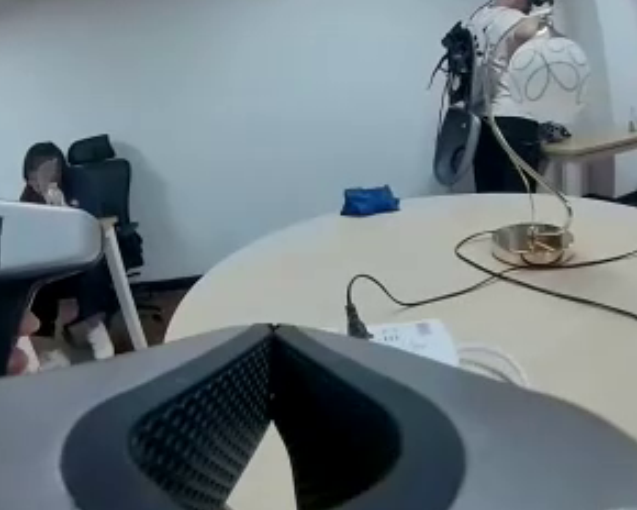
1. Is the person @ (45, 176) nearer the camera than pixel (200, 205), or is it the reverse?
The person @ (45, 176) is nearer.
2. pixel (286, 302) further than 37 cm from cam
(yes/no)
Yes
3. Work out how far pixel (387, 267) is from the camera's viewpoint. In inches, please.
Maybe 23.7 in.
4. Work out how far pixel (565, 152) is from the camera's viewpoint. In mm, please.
It's about 1261 mm away.
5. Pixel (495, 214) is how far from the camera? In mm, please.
Roughly 750 mm.
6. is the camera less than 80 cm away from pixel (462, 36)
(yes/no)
No
